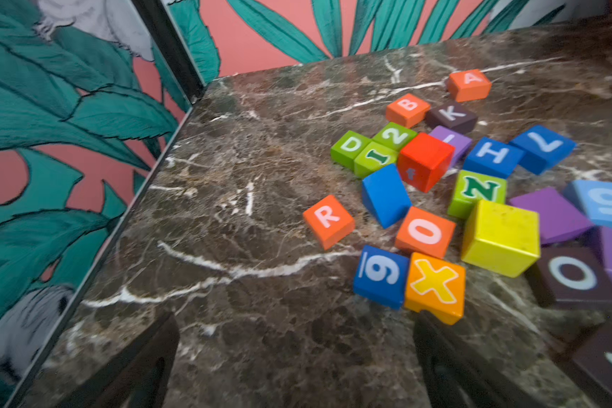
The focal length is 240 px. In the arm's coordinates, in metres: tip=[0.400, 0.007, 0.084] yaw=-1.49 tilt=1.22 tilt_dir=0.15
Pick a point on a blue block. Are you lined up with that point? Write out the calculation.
Blue block: pixel (380, 278)
Where the gripper would land if it went straight down: (317, 358)
Offset right in the picture ~ 0.044 m
Offset up in the picture ~ 0.036 m
Picture right, in the arm's axes = (cos(yaw), sin(yaw)) = (cos(-1.49), sin(-1.49)) = (0.081, -0.997)
Picture up, in the arm's axes = (-sin(yaw), cos(yaw)) = (0.997, 0.081)
Move = offset right * picture right + offset up * picture up = 0.044 * (0.081, -0.997) + 0.036 * (0.997, 0.081) = (0.039, -0.041) m
Target = tip + move = (0.400, 0.007) + (0.039, -0.041) = (0.439, -0.034) m
Length of the move = sqrt(0.039**2 + (-0.041)**2) = 0.057 m
Lined up (within 0.02 m)? 0.057 >= 0.02, so no
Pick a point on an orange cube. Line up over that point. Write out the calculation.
Orange cube: pixel (328, 218)
Where the gripper would land if it went straight down: (317, 358)
Offset right in the picture ~ 0.016 m
Offset up in the picture ~ 0.082 m
Picture right, in the arm's axes = (cos(yaw), sin(yaw)) = (cos(-1.49), sin(-1.49)) = (0.081, -0.997)
Picture up, in the arm's axes = (-sin(yaw), cos(yaw)) = (0.997, 0.081)
Move = offset right * picture right + offset up * picture up = 0.016 * (0.081, -0.997) + 0.082 * (0.997, 0.081) = (0.083, -0.009) m
Target = tip + move = (0.400, 0.007) + (0.083, -0.009) = (0.483, -0.002) m
Length of the move = sqrt(0.083**2 + (-0.009)**2) = 0.083 m
Already lined up (within 0.02 m)? 0.083 >= 0.02, so no
